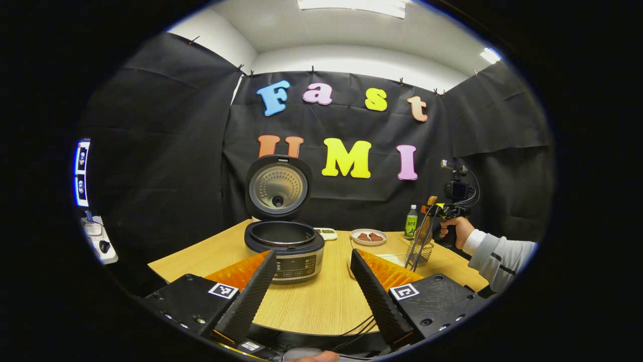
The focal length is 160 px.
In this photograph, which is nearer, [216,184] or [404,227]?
[216,184]

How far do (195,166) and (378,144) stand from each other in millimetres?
1260

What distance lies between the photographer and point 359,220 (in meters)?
1.101

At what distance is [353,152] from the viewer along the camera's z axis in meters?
1.102

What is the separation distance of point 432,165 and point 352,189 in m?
0.706

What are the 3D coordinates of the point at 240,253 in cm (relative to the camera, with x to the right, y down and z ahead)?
(-28.8, 28.7, 47.7)

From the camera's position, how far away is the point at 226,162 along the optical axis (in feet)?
3.211

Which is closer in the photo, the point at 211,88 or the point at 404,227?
the point at 211,88

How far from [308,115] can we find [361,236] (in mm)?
986

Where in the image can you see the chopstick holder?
[421, 251]

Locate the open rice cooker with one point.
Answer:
[284,241]

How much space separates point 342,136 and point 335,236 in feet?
2.515

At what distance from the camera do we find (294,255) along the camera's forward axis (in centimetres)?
33.0

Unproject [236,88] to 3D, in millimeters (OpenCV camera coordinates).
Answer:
(-675, -869, 944)

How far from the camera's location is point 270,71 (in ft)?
3.364

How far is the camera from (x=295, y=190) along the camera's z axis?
528 mm

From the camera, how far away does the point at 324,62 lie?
1.043 meters

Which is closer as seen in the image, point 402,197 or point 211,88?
point 211,88

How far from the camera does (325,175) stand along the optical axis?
3.590 feet
